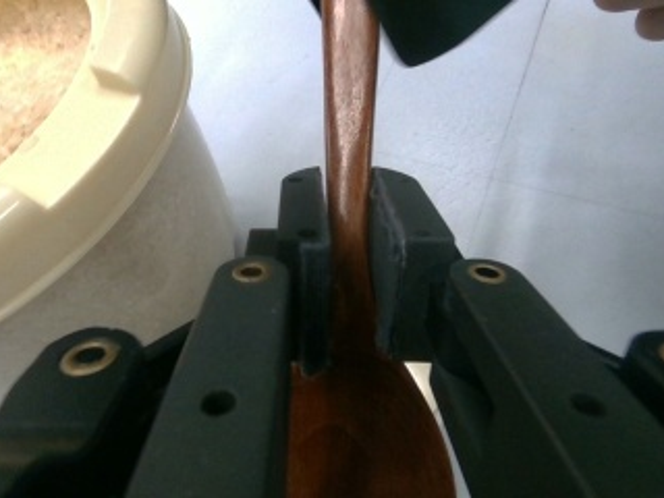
From the surface at (x=337, y=353) to the surface at (x=644, y=179) it is 25.1 cm.
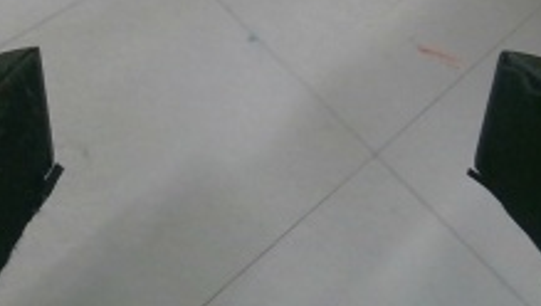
From the surface at (x=295, y=112) to the surface at (x=433, y=3) it is 6.4 cm.
